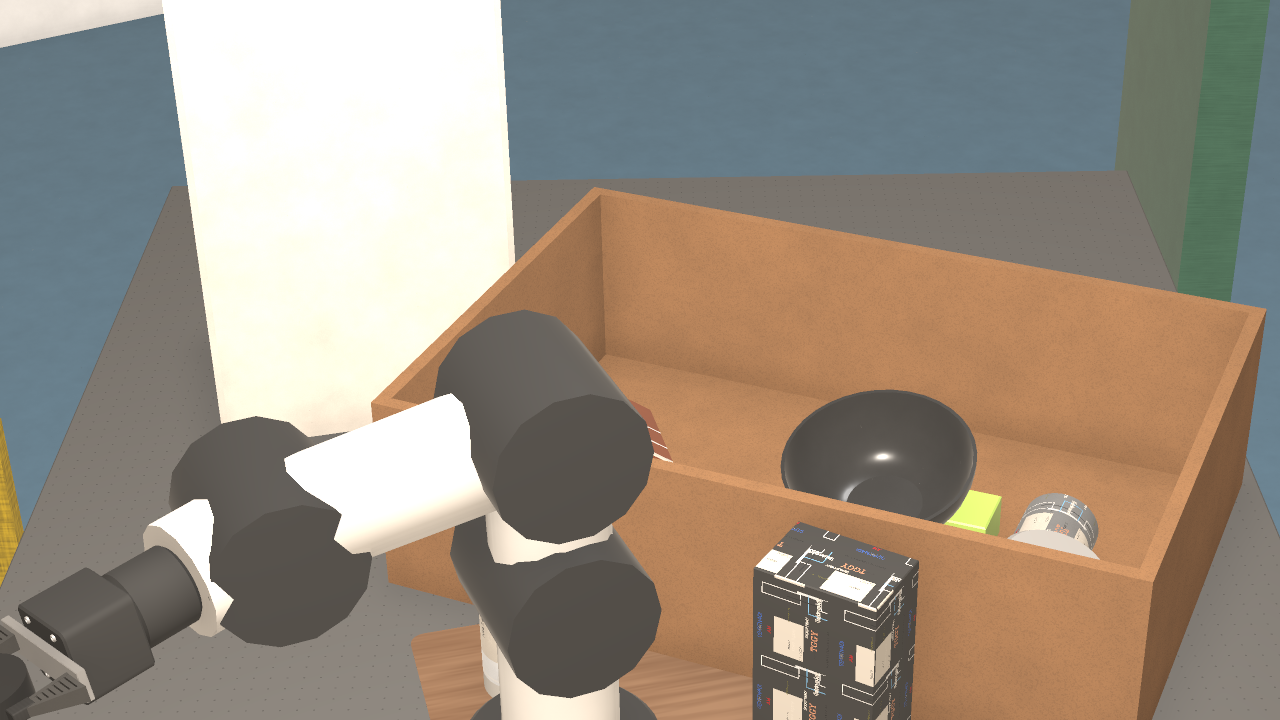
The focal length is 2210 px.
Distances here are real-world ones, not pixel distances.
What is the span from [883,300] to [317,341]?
492 millimetres

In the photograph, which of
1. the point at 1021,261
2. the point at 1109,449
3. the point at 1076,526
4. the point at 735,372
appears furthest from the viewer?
the point at 1021,261

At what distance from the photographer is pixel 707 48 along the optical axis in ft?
15.498

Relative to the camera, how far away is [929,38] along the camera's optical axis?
186.80 inches

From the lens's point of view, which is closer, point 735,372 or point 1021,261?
point 735,372

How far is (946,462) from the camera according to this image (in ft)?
5.855

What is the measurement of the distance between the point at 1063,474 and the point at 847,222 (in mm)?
503

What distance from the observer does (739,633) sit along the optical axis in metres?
1.644

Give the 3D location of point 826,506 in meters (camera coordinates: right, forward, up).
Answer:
(0.131, 1.554, -0.103)

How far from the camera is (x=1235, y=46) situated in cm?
258.5

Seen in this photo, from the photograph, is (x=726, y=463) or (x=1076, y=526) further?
(x=726, y=463)

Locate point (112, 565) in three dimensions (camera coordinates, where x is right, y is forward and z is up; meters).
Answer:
(-0.430, 1.802, -0.168)

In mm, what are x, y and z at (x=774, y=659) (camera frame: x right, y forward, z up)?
(94, 1540, -209)

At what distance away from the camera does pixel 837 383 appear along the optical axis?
1.977 m

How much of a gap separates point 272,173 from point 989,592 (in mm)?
699

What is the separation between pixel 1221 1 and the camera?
8.389ft

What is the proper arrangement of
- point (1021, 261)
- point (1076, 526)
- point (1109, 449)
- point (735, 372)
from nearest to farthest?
point (1076, 526)
point (1109, 449)
point (735, 372)
point (1021, 261)

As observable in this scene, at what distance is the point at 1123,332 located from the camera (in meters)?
1.832

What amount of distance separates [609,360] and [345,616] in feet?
2.150

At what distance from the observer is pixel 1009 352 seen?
1887mm

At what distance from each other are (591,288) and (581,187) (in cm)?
39.3

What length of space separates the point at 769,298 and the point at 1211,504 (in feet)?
1.488
